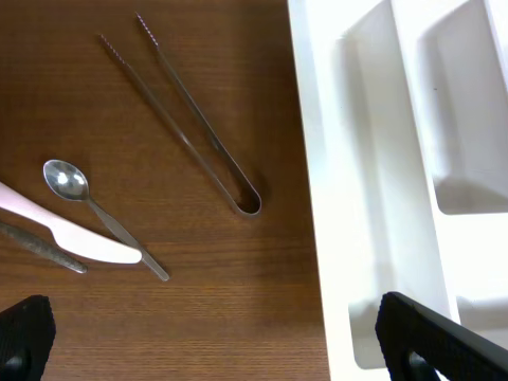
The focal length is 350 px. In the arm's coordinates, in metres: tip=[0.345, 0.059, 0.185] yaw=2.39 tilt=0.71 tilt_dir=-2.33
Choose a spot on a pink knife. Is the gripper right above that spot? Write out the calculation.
Pink knife: pixel (49, 216)
Spot straight below the gripper: (213, 290)
Error right in the picture ≈ -0.140 m
Error up in the picture ≈ 0.059 m
Picture right, in the arm's axes = (cos(yaw), sin(yaw)) = (cos(2.39), sin(2.39)) = (-0.731, 0.683)
Picture up, in the arm's axes = (-sin(yaw), cos(yaw)) = (-0.683, -0.731)
Move = error right × picture right + error up × picture up = -0.140 × (-0.731, 0.683) + 0.059 × (-0.683, -0.731) = (0.062, -0.139) m
Goal = tip + move = (0.345, 0.059) + (0.062, -0.139) = (0.407, -0.080) m
Distance to move = √(0.062² + (-0.139)²) = 0.152 m
Lined up (within 0.02 m)? 0.152 ≥ 0.02, so no
